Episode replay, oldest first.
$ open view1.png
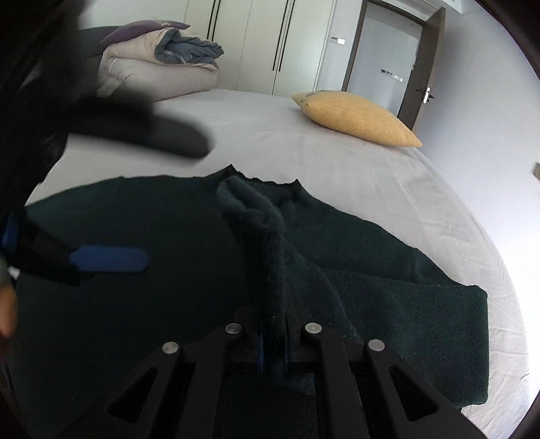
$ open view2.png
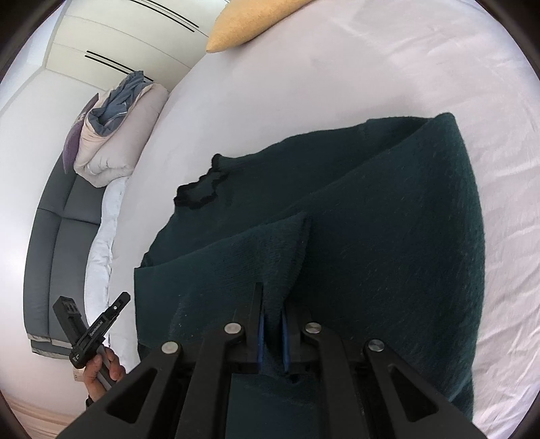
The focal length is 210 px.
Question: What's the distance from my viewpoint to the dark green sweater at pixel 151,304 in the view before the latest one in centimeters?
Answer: Approximately 13.9 centimetres

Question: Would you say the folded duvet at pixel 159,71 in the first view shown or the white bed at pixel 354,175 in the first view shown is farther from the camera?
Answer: The folded duvet

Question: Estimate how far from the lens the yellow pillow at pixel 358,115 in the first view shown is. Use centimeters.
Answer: Approximately 56.4 centimetres

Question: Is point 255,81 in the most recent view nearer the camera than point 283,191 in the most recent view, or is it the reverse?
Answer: Point 283,191 in the most recent view

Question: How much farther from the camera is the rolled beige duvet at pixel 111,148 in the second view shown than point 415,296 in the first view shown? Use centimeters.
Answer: 62.1 centimetres

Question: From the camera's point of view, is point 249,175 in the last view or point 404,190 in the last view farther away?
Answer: Point 249,175 in the last view

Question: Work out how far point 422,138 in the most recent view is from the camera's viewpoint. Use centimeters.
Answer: Approximately 7.9 centimetres

